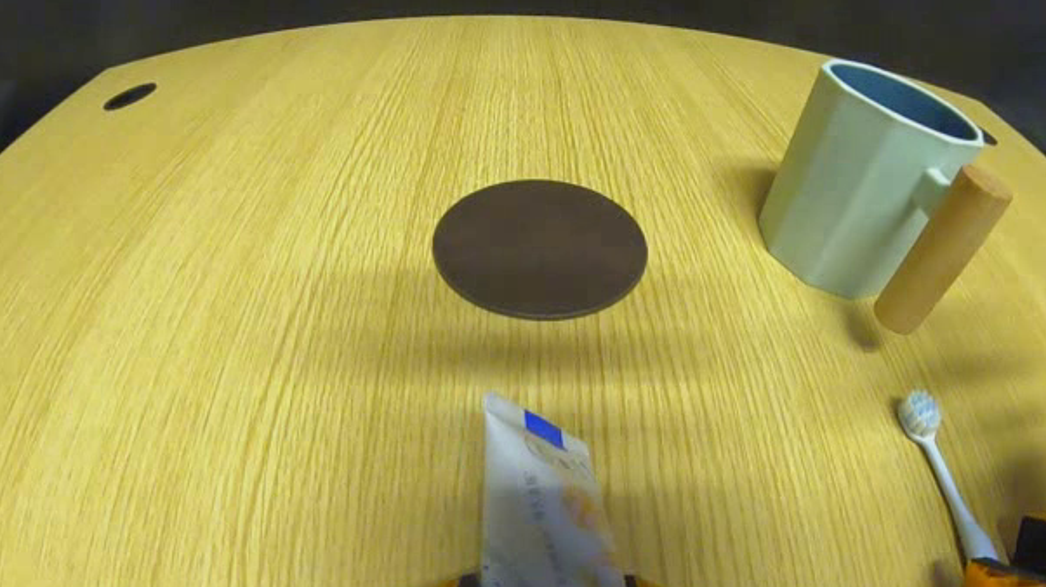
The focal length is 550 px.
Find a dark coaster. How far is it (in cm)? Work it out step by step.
Pixel: (539, 250)
Edges: (431, 250), (647, 250)
Span in pixels = 647 - 431 = 216 px
Actual span ~ 8.6 cm
Distance from the camera = focal length * actual span / span in pixels = 550 * 8.6 / 216 = 21.9 cm
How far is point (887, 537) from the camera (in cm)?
15.2
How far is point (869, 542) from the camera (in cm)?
15.1
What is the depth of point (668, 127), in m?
0.29
